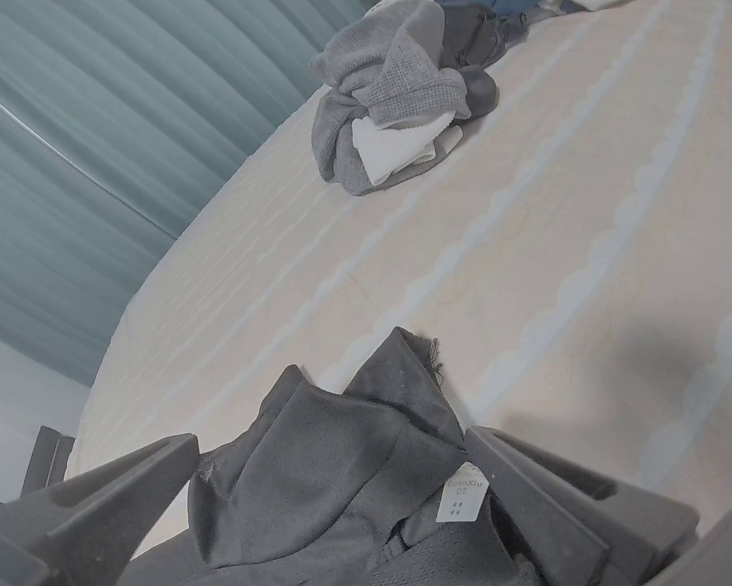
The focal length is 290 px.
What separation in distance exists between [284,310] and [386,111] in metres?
0.21

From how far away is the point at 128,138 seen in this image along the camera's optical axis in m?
1.00

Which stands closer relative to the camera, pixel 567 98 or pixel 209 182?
pixel 567 98

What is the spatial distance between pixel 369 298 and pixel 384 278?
1.8cm

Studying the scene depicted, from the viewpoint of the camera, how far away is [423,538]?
0.10 meters

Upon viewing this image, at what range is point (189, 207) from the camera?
4.310ft

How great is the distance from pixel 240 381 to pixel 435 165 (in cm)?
27.6

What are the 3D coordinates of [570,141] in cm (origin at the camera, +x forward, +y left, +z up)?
(17.8, -15.1, 10.7)

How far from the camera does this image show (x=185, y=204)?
1.30 m

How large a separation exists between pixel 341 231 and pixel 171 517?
0.34 metres

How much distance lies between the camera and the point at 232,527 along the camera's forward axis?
0.525ft

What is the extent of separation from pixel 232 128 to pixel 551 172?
1.44 meters

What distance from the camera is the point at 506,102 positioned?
0.24 metres

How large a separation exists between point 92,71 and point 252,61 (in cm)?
76.1

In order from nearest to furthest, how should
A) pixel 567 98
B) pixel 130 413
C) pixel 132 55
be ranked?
1. pixel 567 98
2. pixel 130 413
3. pixel 132 55

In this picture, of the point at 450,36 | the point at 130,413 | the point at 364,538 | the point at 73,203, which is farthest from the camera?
the point at 73,203

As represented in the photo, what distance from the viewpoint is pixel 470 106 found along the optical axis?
0.797 ft

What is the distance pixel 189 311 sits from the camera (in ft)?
1.54

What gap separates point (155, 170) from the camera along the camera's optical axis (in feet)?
3.74

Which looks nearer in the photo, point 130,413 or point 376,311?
point 376,311

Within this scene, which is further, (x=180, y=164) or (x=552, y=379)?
(x=180, y=164)

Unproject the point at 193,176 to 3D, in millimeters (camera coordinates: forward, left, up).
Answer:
(1234, 844, 585)

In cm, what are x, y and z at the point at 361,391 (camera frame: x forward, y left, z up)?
(16.3, 0.2, -5.6)
